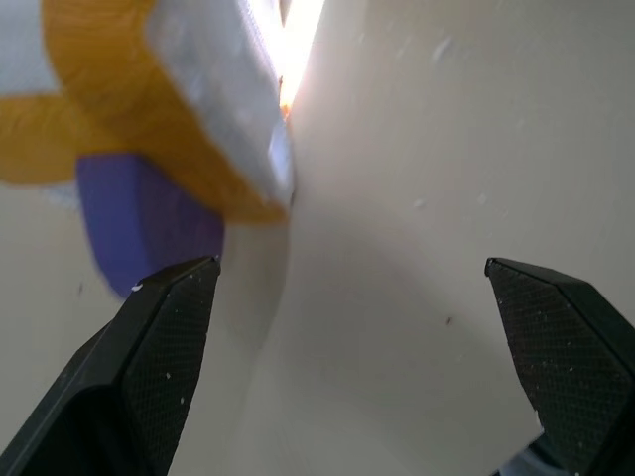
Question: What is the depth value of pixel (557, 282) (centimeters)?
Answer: 7.7

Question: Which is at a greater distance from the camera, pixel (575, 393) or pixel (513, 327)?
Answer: pixel (513, 327)

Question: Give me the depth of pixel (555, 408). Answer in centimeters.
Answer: 7.5

